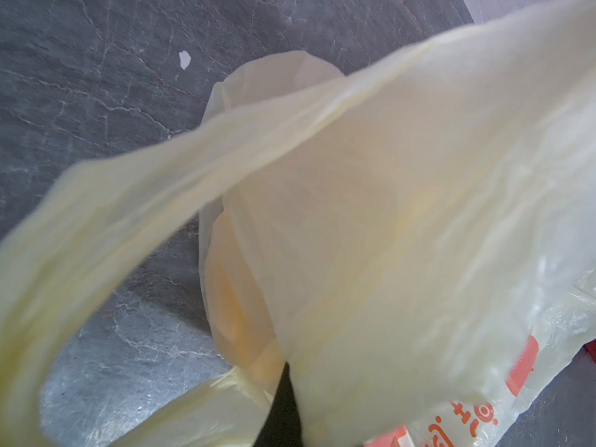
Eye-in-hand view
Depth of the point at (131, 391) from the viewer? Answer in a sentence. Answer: From the lens, the point at (131, 391) is about 132 mm away.
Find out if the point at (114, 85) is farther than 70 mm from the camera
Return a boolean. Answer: True
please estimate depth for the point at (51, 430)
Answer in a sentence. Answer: Along the camera's viewing axis, the point at (51, 430) is 118 mm out.
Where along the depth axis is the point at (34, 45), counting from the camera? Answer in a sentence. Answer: In this image, the depth of the point at (34, 45) is roughly 116 mm.
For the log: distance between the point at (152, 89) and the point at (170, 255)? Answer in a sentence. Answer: distance from the point at (152, 89) to the point at (170, 255) is roughly 85 mm
